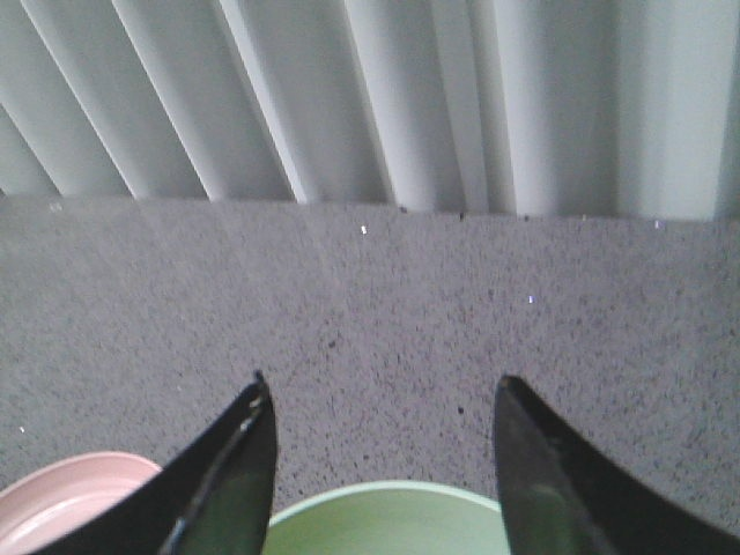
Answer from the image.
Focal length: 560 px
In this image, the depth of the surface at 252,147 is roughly 659 mm.
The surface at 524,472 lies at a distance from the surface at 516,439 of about 5 mm.
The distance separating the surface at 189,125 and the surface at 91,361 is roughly 291 mm.
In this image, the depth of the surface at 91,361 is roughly 526 mm.
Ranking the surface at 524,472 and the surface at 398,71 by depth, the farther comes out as the surface at 398,71.
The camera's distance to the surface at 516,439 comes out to 90 mm.
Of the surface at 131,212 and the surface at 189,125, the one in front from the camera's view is the surface at 189,125.
